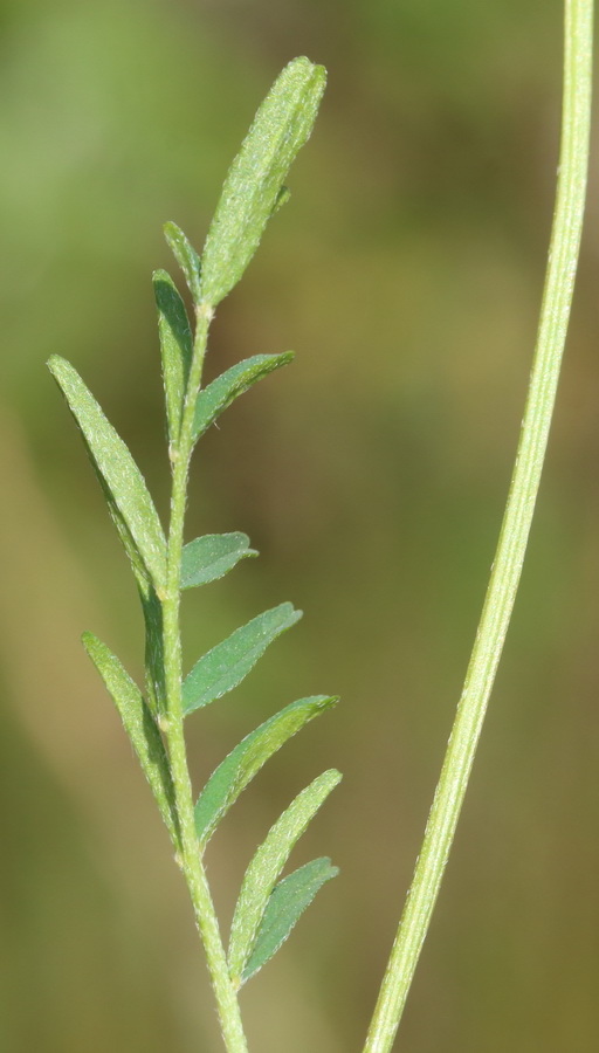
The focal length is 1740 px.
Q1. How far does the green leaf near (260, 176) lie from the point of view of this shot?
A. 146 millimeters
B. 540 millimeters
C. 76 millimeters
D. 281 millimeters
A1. C

